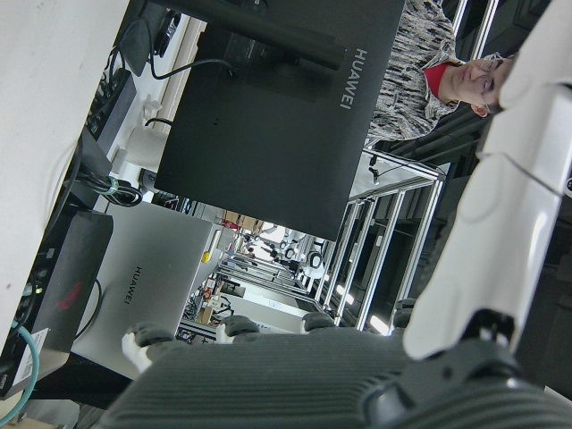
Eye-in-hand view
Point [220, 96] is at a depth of 69 cm.
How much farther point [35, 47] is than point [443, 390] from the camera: 24 cm.
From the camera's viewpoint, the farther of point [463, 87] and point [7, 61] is point [463, 87].
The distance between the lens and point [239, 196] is 68 cm.
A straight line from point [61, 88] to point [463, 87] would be 130 cm long.
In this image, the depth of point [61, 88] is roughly 39 cm.
